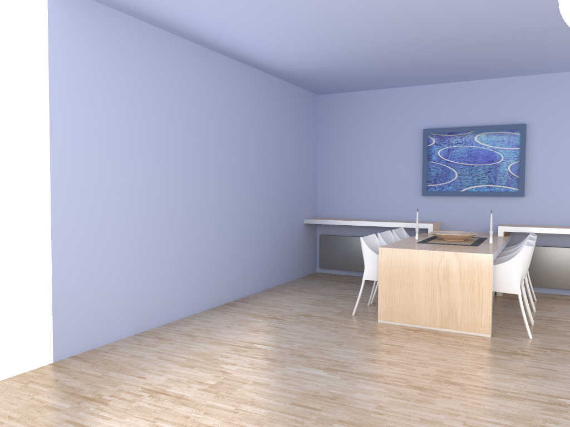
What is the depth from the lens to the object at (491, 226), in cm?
511.3
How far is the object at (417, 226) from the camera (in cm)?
547.1
